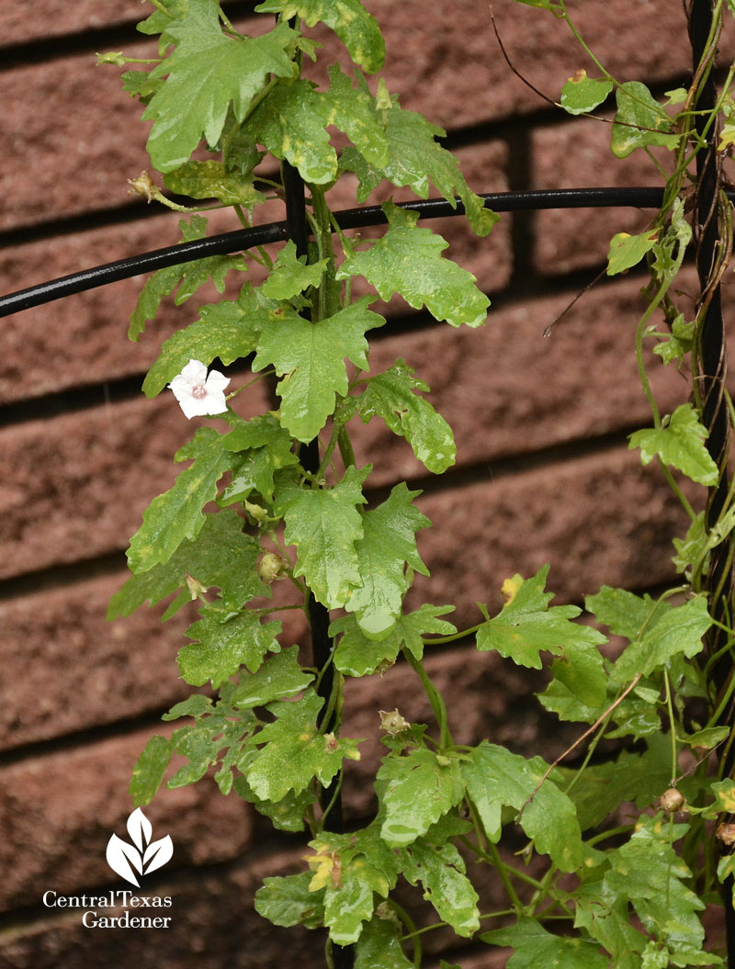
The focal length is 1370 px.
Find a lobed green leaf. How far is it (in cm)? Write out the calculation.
Pixel: (209, 82)
Edge pixels: (151, 157), (282, 21)
Apparent size = √((282 − 151)² + (157 − 21)²) = 189 px
True size ≈ 6.4 cm
Distance = focal length × true size ÷ apparent size = 1370 × 6.4 ÷ 189 = 46.4 cm
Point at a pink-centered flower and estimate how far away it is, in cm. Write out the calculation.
Pixel: (199, 389)
Edge pixels: (178, 375), (226, 408)
Apparent size = √((226 − 178)² + (408 − 375)²) = 58 px
True size ≈ 2.2 cm
Distance = focal length × true size ÷ apparent size = 1370 × 2.2 ÷ 58 = 52.0 cm
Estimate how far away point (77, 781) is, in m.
0.719
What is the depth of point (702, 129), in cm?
55.1
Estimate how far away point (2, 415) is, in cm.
69.0
